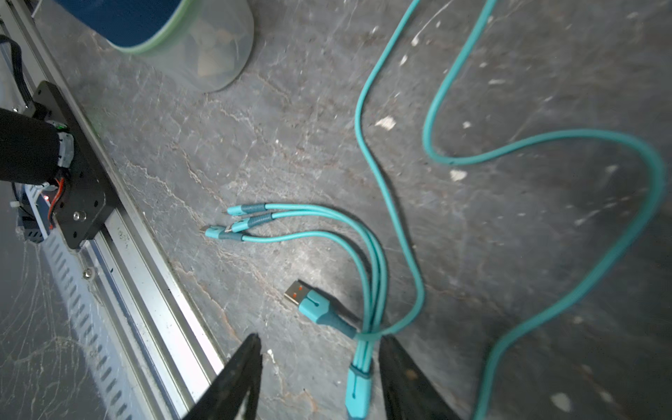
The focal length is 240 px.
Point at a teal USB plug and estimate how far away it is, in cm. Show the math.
Position in the image: (313, 303)
Edge pixels: (289, 287), (354, 336)
Span in the image = √((354 − 289)² + (336 − 287)²) = 81 px
True span ≈ 5.0 cm
Distance = focal length × true span ÷ span in the image = 240 × 5.0 ÷ 81 = 14.8 cm
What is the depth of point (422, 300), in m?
0.134
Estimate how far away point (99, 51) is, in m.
0.262
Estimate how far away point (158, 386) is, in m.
0.193
